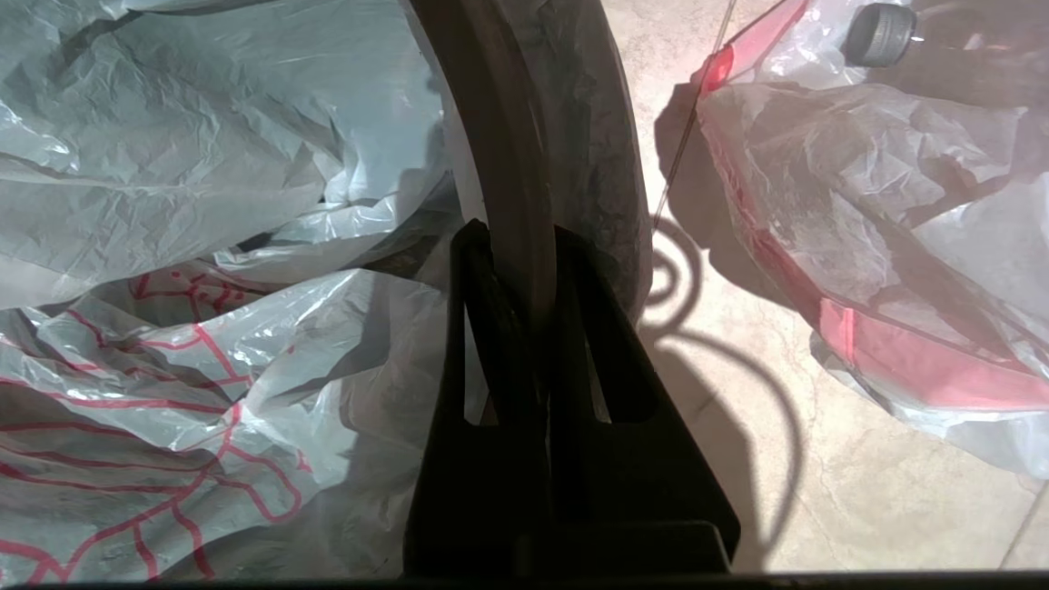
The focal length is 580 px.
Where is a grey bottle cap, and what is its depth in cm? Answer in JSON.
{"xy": [881, 32], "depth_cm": 27.1}
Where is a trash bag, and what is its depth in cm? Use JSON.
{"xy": [893, 182], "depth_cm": 15.1}
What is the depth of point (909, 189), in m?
0.148
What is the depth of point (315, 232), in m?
0.243
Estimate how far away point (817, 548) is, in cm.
40.1
